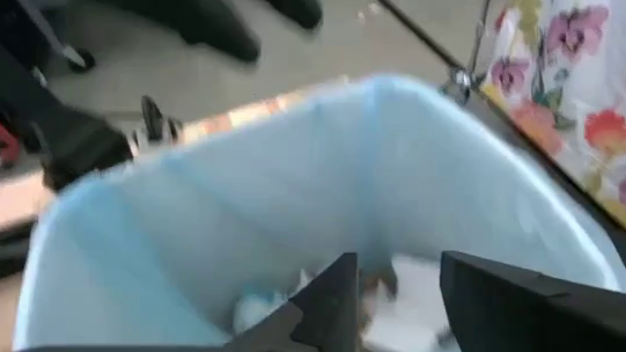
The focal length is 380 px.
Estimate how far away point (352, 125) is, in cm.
24.1
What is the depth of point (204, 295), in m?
0.270
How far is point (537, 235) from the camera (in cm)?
19.1
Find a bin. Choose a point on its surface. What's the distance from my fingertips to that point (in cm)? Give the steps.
Where the fingertips would meet: pixel (399, 265), depth: about 10.9 cm
Bin: pixel (370, 174), depth: about 27.1 cm
Ahead = object depth - fingertip depth = 27.1 - 10.9 = 16.2 cm
Right of the fingertips: about -0.5 cm
Down from the fingertips: about -3.8 cm
Straight-line distance = sqrt(ahead^2 + right^2 + down^2) = sqrt(16.2^2 + (-0.5)^2 + (-3.8)^2) = 16.6 cm
